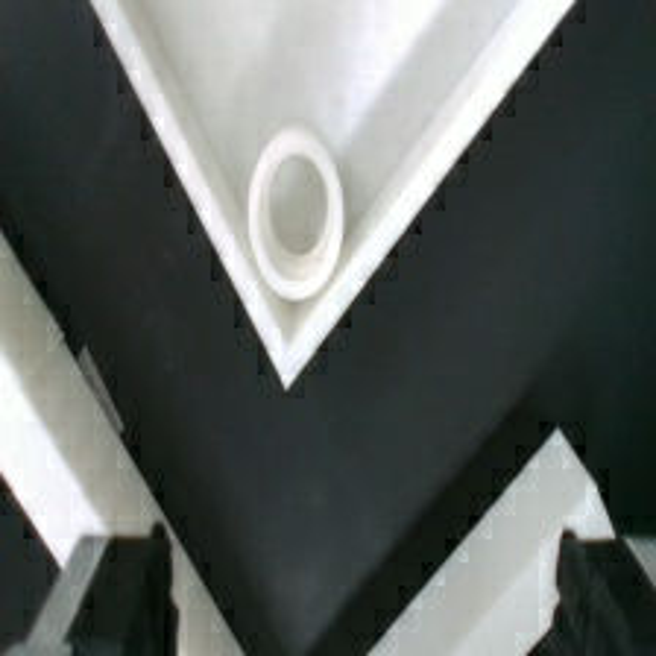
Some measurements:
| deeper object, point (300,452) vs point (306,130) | point (300,452) |
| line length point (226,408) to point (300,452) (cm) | 3.4 |
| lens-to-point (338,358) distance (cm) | 19.9 |
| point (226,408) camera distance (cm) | 20.0 |
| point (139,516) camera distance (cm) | 19.1 |
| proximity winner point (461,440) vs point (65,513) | point (65,513) |
